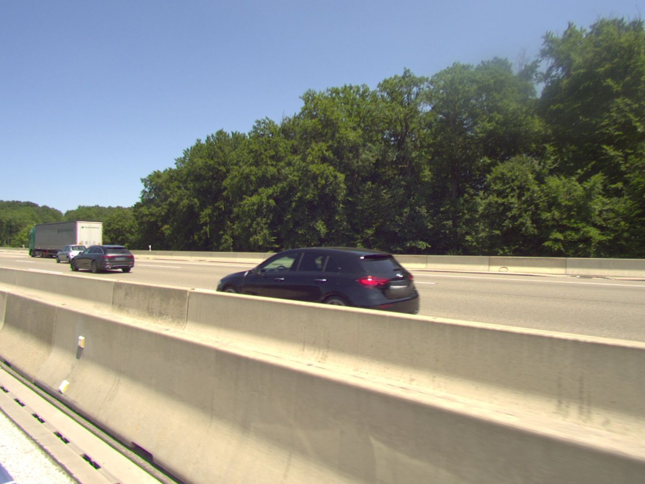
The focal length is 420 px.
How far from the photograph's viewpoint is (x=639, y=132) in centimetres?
3722

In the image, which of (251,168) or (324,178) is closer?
(324,178)

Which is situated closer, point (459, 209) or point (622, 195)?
point (622, 195)

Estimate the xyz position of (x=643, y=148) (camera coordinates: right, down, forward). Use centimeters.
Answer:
(2659, -753, 3604)

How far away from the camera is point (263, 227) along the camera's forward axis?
2238 inches

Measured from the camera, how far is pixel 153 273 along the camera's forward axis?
21.3 meters

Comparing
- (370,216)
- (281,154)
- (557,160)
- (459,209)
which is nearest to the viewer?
(557,160)

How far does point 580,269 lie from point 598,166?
86.9 feet

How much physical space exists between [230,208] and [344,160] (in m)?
28.3

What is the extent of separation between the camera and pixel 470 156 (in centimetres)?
5060

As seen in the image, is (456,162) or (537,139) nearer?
(456,162)

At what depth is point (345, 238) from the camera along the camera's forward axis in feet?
191

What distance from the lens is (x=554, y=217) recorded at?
1418 inches

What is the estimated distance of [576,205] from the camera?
1408 inches

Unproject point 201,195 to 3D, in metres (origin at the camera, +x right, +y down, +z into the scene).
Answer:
(-22.36, -8.39, 77.17)

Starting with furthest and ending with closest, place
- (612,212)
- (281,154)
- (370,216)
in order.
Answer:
(281,154)
(370,216)
(612,212)

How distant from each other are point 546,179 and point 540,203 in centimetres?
416

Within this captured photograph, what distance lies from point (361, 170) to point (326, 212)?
38.6 feet

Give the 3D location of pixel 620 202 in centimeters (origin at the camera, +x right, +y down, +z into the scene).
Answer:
(2462, -320, 3585)

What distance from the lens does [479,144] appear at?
51.7 meters

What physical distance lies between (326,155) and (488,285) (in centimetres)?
3824

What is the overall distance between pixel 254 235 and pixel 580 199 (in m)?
37.6

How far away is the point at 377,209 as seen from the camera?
55923 mm
